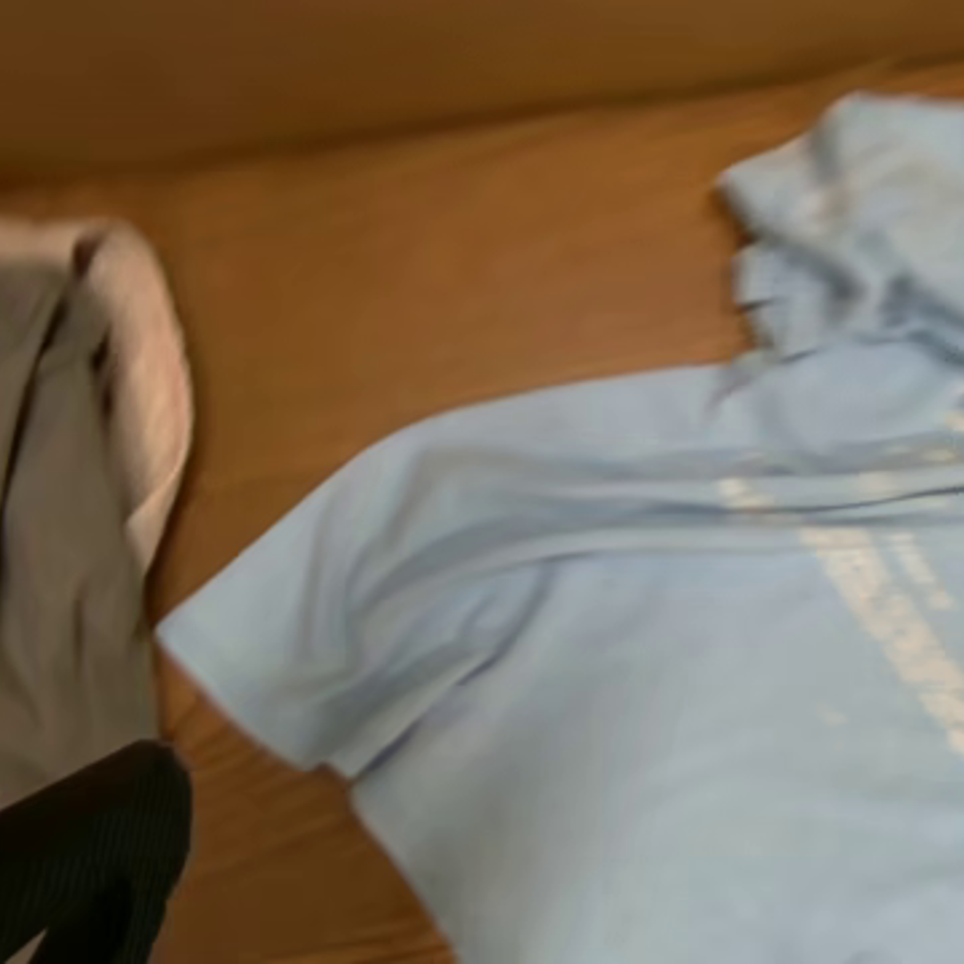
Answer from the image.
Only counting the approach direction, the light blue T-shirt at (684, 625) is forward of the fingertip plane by 275 millimeters.
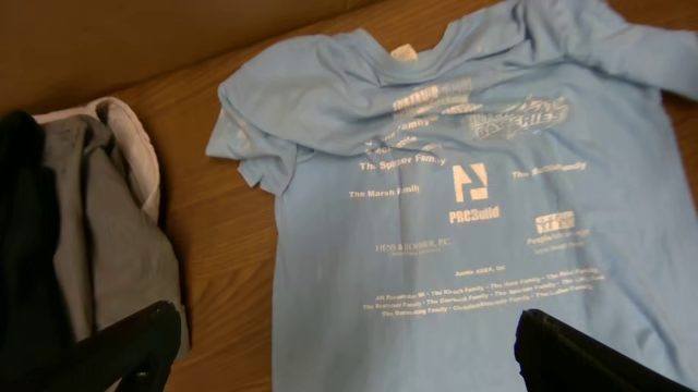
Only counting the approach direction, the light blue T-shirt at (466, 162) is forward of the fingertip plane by 309 millimeters.
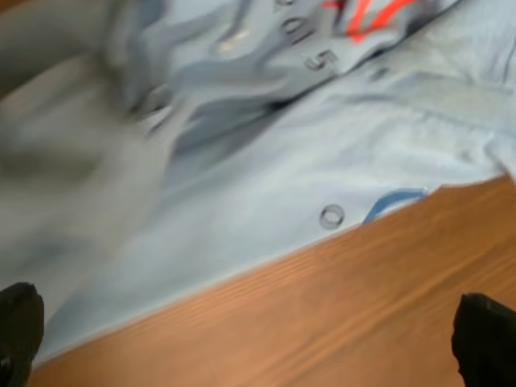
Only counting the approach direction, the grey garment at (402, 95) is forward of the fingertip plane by 148 millimeters.
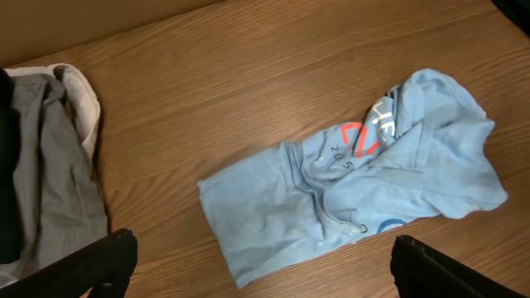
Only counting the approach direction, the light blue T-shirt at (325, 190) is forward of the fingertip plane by 257 millimeters.
